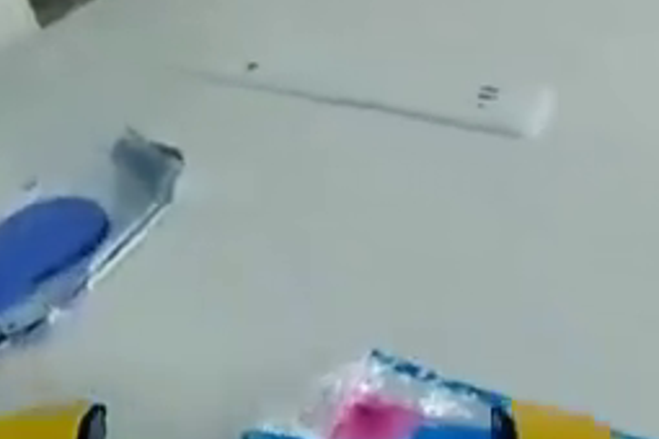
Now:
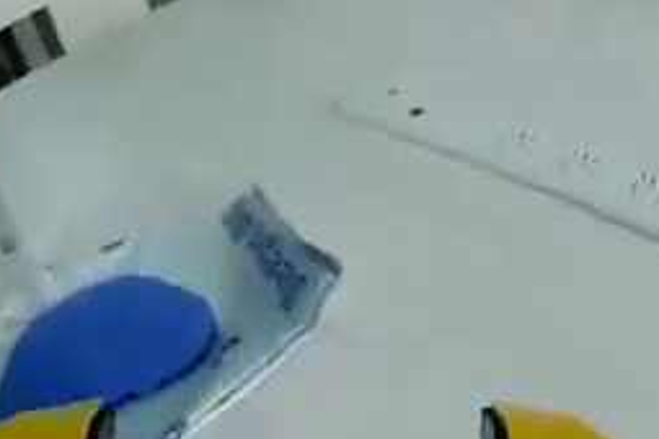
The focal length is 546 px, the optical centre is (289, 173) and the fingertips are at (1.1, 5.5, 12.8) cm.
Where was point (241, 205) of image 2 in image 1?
[120, 142]
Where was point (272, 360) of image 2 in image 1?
[144, 225]
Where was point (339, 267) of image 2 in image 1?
[181, 154]
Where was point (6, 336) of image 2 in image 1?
out of view
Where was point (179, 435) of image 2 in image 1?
[85, 284]
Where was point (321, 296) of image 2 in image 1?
[172, 177]
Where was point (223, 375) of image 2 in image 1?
[110, 240]
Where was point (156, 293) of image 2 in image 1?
[63, 206]
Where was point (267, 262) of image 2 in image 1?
[139, 170]
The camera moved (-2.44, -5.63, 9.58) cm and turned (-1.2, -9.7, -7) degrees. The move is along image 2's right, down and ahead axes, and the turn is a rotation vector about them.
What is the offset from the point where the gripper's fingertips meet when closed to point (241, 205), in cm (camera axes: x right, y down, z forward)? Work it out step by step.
Match in image 1: (120, 142)
Lens distortion: small
Without the rotation = (120, 142) rotated by (1.2, 9.7, 7) degrees = (222, 118)
Disparity in y = 118 - 205 = -87 px
Pixels from centre = 118 - 173 = -55 px
Depth = (focal length · move down - pixels from centre · move ahead) / disparity = (546 · (-5.63) - (-55) · 9.58) / (-87) = (-3073.98 - (-526.9)) / (-87) = -2547.08 / (-87) = 29.3 cm
Right of the camera = (x - centre x) · depth / focal length = (241 - 289) · 29.3 / 546 = -2.6 cm
Down from the camera = (y - centre y) · depth / focal length = (205 - 173) · 29.3 / 546 = 1.7 cm
From the fingertips = (right, down, depth) - fingertips = (-2.6, 1.7, 29.3) - (1.1, 5.5, 12.8) = (-3.7, -3.8, 16.5) cm
Between the fingers? no
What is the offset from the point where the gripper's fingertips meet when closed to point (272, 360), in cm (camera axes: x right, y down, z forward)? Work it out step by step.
Match in image 1: (144, 225)
Lens distortion: small
Without the rotation = (144, 225) rotated by (1.2, 9.7, 7) degrees = (235, 200)
Disparity in y = 200 - 360 = -160 px
Pixels from centre = 200 - 173 = 27 px
Depth = (focal length · move down - pixels from centre · move ahead) / disparity = (546 · (-5.63) - 27 · 9.58) / (-160) = (-3073.98 - 258.66) / (-160) = -3332.64 / (-160) = 20.8 cm
Right of the camera ≈ -0.7 cm
Down from the camera ≈ 7.4 cm
From the fingertips = (right, down, depth) - fingertips = (-0.7, 7.4, 20.8) - (1.1, 5.5, 12.8) = (-1.8, 1.9, 8.0) cm
Between the fingers? no
